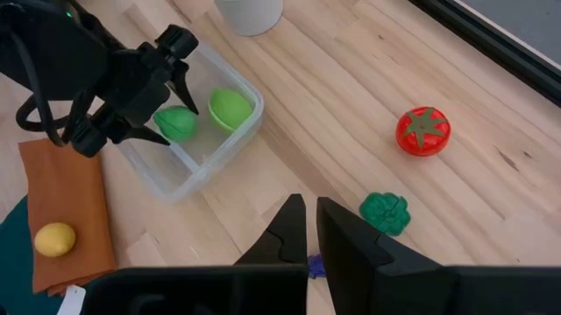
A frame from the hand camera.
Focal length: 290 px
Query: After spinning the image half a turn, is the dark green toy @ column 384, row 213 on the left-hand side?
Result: yes
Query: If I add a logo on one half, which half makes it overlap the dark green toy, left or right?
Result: right
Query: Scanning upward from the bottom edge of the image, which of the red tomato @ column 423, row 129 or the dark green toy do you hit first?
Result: the dark green toy
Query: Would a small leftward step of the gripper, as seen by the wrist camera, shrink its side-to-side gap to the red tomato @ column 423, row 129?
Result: no
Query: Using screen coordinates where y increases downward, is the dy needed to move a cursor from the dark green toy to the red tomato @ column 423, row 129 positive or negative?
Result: negative
